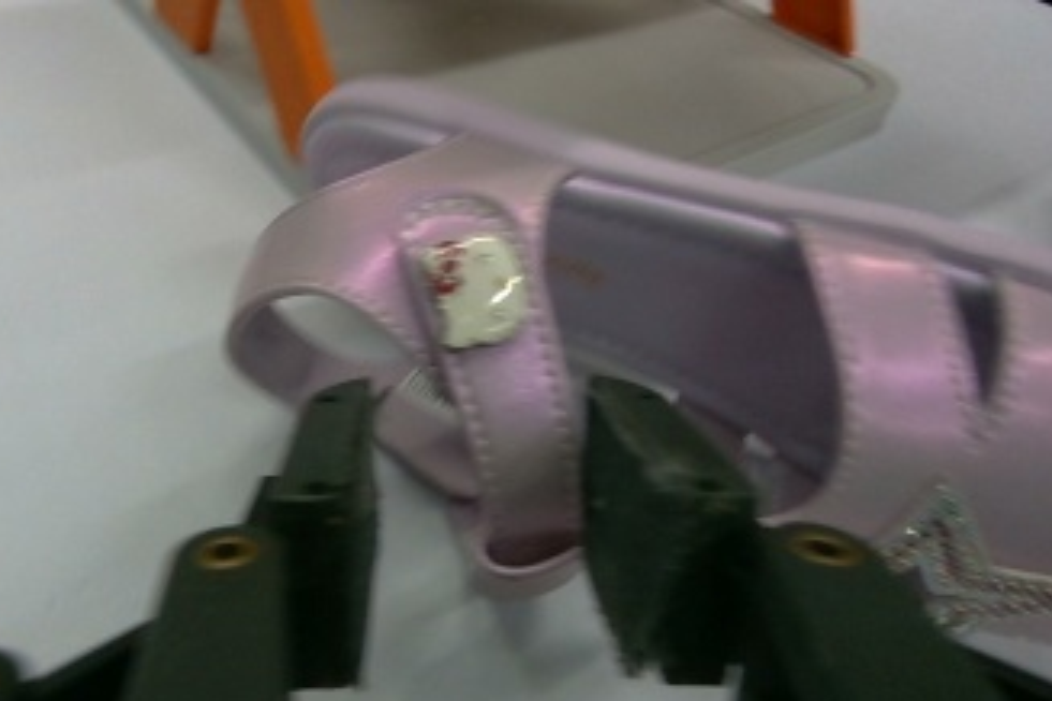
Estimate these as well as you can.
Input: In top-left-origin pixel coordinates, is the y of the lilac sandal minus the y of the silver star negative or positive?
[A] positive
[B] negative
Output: [B]
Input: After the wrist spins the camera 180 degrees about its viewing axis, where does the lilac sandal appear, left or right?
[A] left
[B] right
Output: [A]
